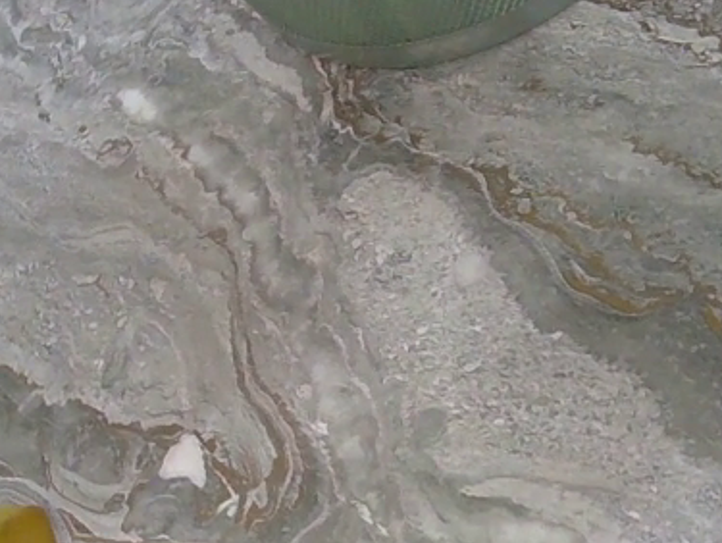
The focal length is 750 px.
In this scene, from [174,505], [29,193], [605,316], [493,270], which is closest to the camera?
[605,316]

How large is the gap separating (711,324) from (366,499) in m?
0.12

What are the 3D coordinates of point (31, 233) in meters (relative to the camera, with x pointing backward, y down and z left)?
(-0.371, -0.018, 0.156)

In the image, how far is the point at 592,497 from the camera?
214 millimetres

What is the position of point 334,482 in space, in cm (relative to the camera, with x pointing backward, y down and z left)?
(-25.4, 7.0, 0.8)

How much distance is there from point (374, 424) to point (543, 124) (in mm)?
121

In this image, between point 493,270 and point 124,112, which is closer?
point 493,270

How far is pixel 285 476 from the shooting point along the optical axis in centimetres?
26.3

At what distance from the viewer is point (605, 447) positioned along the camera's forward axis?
0.713ft

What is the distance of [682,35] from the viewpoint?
9.93 inches

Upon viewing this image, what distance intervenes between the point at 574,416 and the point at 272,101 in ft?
0.62

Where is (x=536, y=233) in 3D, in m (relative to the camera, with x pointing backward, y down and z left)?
(-0.252, -0.013, -0.060)

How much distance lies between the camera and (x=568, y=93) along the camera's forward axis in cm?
26.5

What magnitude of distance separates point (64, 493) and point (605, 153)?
0.24 m

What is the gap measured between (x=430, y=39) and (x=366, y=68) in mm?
38

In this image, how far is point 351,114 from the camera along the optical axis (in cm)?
30.7

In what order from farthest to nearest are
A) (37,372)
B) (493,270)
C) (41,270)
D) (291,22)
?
(41,270) → (37,372) → (291,22) → (493,270)

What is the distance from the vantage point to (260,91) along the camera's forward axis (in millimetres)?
336

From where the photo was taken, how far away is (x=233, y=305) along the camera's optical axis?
300 millimetres

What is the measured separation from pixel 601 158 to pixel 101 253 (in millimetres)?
220

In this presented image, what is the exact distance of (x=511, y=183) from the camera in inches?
10.35

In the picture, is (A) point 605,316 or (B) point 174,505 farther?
(B) point 174,505
